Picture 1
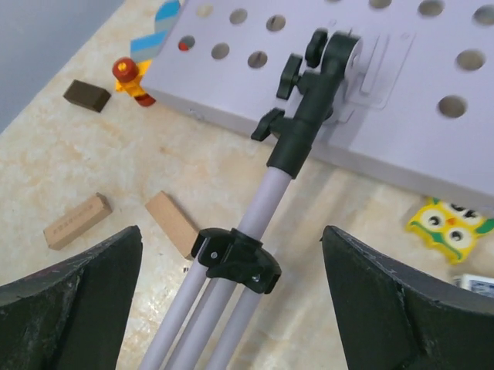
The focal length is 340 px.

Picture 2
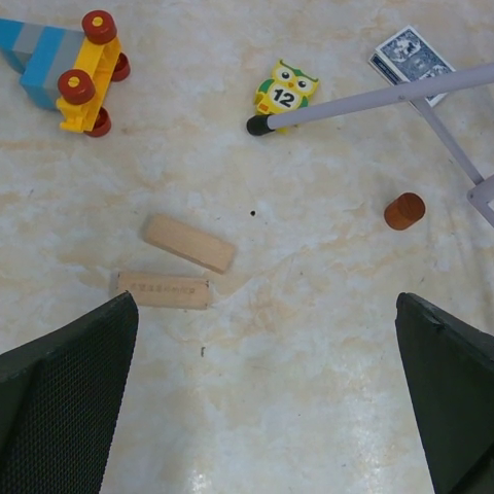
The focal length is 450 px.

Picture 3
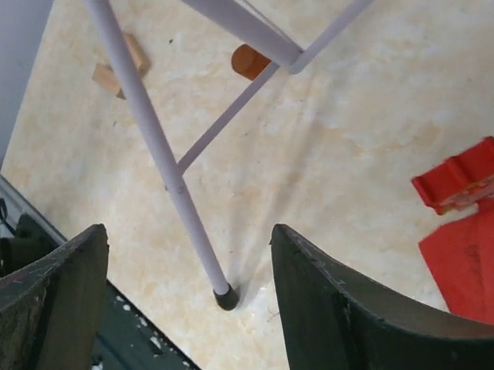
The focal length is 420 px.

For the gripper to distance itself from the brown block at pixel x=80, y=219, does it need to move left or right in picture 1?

right

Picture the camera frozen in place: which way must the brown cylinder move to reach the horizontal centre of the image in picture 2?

left

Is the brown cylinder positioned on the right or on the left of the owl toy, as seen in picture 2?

right

